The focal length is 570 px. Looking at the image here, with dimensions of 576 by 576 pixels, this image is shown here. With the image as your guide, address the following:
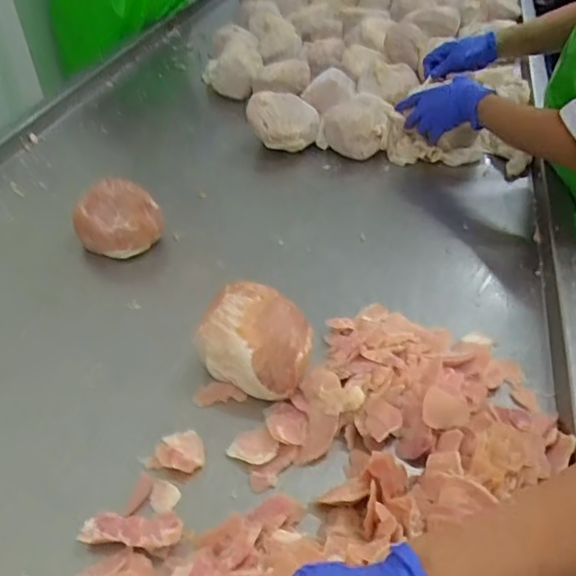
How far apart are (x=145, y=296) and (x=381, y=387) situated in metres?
0.393

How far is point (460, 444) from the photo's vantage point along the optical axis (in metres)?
0.555

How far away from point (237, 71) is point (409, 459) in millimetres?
1052

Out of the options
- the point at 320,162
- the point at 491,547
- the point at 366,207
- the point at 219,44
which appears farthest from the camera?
the point at 219,44

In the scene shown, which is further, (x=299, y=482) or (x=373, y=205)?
(x=373, y=205)

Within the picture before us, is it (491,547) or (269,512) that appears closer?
(491,547)

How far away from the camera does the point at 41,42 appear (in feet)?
5.921

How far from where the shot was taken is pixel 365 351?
662 mm

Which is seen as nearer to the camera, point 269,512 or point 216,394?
point 269,512

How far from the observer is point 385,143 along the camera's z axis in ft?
3.620

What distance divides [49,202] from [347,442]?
2.327 feet

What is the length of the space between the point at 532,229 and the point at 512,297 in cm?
16.5

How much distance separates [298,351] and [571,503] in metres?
0.333

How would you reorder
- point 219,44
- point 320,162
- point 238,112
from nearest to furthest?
point 320,162 → point 238,112 → point 219,44

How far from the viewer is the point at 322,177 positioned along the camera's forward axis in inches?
42.42

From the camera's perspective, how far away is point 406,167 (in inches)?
42.25

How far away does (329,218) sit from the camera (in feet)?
3.103

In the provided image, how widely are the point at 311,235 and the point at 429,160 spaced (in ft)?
1.048

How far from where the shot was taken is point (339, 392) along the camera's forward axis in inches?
24.49

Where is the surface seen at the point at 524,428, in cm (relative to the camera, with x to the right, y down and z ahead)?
(25.0, 14.8, 59.8)

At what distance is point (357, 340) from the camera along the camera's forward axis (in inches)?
26.98

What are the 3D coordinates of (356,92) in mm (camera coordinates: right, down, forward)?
(150, -432, 1249)

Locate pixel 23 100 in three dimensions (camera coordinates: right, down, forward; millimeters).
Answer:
(-846, -600, 1806)
